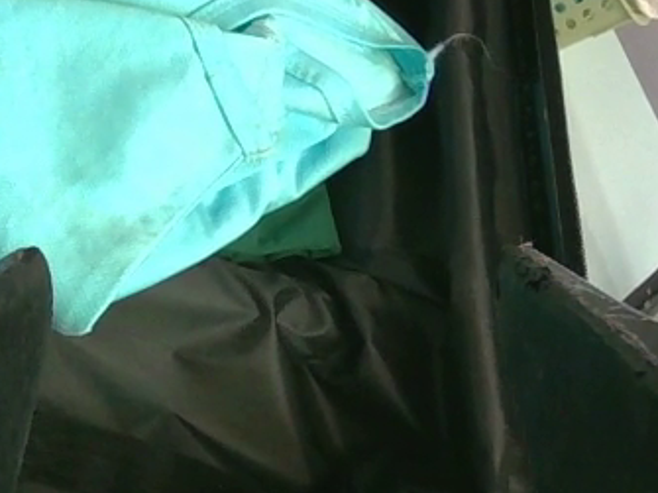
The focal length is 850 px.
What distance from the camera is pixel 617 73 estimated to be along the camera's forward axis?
76.2 centimetres

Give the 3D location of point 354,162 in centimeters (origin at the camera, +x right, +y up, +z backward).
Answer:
(1.2, 4.2, -40.9)

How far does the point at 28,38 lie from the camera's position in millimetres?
271

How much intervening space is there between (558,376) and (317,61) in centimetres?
27.0

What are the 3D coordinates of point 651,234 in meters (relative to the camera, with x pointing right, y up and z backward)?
(0.263, 0.011, -0.709)

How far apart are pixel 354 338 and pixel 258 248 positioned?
0.190 ft

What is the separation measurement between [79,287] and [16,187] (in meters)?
0.037

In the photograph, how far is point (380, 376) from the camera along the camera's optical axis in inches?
14.71

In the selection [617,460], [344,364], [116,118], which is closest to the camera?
[617,460]

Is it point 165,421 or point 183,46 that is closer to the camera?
point 183,46

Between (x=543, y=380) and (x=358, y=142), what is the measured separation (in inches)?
11.08

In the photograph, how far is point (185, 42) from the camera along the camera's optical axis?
0.993 ft

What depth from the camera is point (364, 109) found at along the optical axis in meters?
0.386

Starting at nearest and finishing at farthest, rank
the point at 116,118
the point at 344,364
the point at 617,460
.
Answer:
the point at 617,460 < the point at 116,118 < the point at 344,364

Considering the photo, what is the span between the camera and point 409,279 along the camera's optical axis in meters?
0.381

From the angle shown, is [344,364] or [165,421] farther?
[344,364]

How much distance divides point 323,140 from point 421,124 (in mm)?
56

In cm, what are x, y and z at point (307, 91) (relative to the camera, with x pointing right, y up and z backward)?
(-1.0, 6.7, -35.8)

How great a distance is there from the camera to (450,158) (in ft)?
1.299

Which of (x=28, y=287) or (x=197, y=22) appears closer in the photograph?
(x=28, y=287)

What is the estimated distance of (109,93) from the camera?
0.934 ft

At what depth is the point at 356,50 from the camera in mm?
397
